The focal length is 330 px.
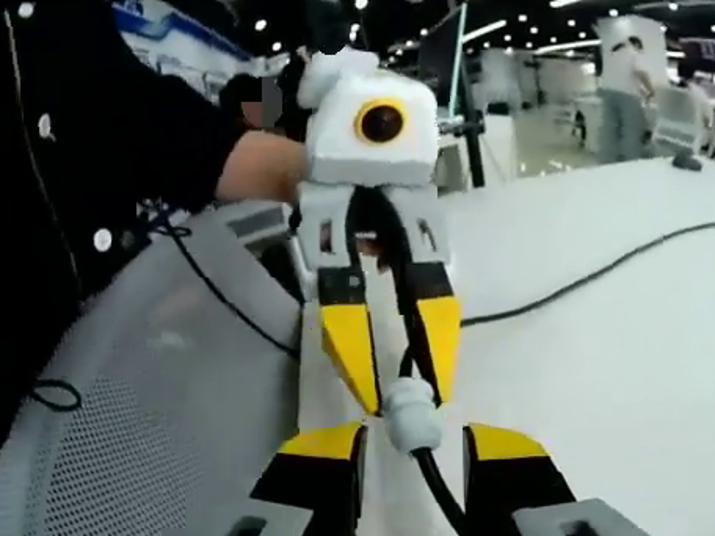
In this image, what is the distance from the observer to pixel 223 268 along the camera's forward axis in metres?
0.33

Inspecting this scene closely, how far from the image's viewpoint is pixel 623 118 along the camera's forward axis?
2.32 meters

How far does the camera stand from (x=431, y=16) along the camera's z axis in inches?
157.60

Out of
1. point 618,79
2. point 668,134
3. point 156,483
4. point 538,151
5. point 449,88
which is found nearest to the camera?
point 156,483

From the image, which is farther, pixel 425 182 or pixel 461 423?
pixel 461 423

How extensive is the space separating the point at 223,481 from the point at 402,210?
0.21 m

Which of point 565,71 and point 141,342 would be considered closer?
point 141,342

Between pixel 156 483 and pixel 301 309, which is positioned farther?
pixel 301 309

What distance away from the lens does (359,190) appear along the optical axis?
0.19 metres

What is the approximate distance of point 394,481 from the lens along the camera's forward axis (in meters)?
0.18

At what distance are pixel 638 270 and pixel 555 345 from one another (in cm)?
16.7

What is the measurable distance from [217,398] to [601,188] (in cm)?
68.5

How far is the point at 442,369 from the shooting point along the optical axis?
5.83 inches

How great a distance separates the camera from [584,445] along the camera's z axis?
154 millimetres

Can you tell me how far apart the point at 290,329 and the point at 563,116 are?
16.230 ft

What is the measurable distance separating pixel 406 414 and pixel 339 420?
13.9cm

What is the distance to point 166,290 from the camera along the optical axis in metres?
0.25

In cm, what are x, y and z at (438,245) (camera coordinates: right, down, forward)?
(4.5, -1.3, 18.3)

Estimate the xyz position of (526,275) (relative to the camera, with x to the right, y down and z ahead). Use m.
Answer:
(0.189, 0.008, 0.340)

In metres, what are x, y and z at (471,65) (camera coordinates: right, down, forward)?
(1.923, -3.642, 4.866)

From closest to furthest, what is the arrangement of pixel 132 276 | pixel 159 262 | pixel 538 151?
pixel 132 276
pixel 159 262
pixel 538 151

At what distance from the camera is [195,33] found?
2713mm

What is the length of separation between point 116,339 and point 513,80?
20.923ft
